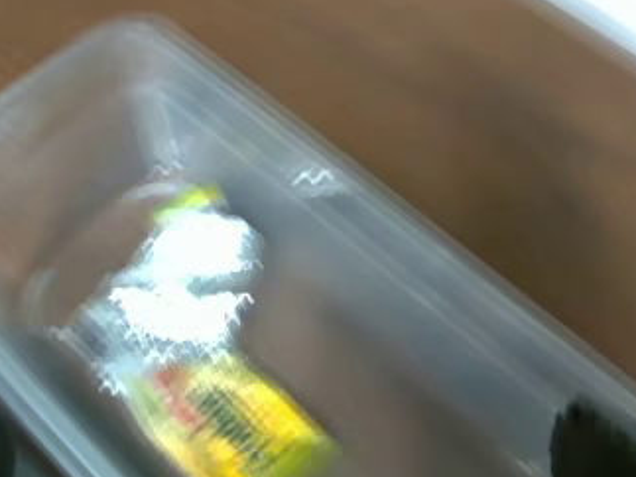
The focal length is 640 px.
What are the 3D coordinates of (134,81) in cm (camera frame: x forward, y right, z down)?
(27.5, -8.1, -6.9)

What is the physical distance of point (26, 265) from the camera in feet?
1.015

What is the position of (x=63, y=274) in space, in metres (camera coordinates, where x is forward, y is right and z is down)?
(0.311, -0.126, 0.018)

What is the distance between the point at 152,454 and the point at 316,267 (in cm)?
11.7

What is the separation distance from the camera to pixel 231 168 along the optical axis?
324mm

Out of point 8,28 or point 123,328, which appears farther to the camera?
point 8,28

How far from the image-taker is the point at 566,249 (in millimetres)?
345

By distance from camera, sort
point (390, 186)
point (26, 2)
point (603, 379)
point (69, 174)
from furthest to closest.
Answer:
point (26, 2) > point (390, 186) > point (603, 379) > point (69, 174)

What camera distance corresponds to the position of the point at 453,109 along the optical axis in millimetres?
375

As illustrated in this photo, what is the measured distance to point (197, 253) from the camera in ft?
1.033

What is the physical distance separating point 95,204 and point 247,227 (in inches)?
3.11

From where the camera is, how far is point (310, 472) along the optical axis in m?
0.286

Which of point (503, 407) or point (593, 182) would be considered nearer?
point (503, 407)

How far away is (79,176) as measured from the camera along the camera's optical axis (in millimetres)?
294

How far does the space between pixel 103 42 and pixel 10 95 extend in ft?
0.139

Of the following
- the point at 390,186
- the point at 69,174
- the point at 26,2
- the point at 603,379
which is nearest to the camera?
the point at 69,174

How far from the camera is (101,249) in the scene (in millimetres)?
318

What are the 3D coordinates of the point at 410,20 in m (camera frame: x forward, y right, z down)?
(0.399, 0.058, -0.137)

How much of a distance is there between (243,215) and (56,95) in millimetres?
116

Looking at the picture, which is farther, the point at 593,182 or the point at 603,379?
the point at 593,182

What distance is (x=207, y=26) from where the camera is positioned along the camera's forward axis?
384 millimetres

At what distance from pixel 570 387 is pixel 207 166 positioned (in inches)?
8.19

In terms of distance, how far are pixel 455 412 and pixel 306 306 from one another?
85 millimetres
